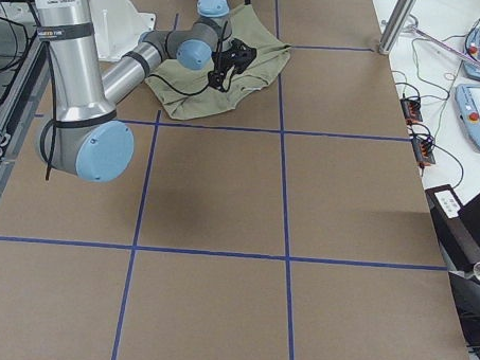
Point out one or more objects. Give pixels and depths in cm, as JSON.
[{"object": "white reacher grabber stick", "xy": [467, 59], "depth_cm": 152.8}]
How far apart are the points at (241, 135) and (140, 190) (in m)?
0.35
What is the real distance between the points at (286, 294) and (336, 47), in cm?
92.6
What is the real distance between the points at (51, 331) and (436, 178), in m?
1.19
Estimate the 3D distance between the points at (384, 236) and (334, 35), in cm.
80.3
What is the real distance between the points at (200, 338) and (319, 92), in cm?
84.8
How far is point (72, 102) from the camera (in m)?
0.68
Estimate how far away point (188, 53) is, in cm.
93.1
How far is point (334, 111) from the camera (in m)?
1.29
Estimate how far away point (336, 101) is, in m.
1.31
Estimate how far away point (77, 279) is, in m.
0.98
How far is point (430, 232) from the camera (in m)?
1.05
